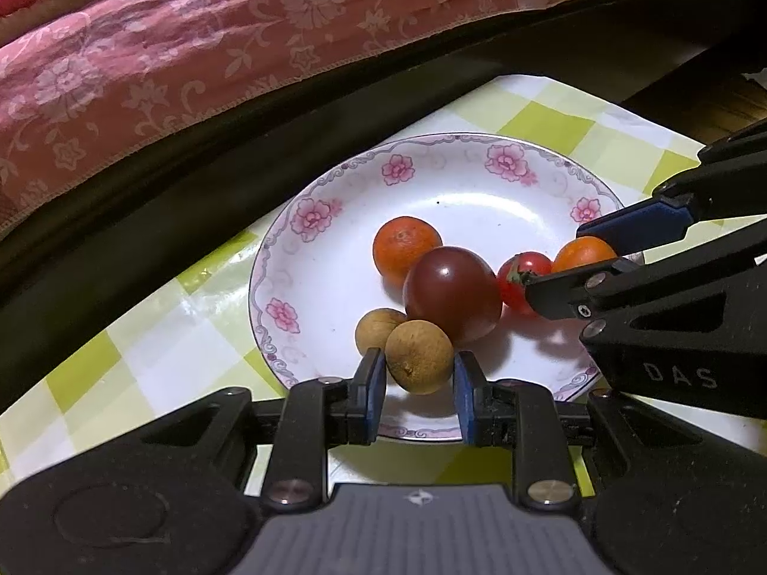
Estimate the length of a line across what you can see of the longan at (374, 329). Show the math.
Physical size ≈ 2.1 cm
Edges: (358, 349), (392, 308)
Apparent size = √((392 − 358)² + (349 − 308)²) = 53 px
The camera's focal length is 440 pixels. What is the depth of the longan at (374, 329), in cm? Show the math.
Depth = focal length × physical size / apparent size = 440 × 2.1 / 53 = 17.4 cm
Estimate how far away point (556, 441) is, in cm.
7.7
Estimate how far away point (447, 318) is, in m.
0.166
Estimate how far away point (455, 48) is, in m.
0.314
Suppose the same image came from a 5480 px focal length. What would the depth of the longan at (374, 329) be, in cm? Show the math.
Depth = focal length × physical size / apparent size = 5480 × 2.1 / 53 = 217.1 cm
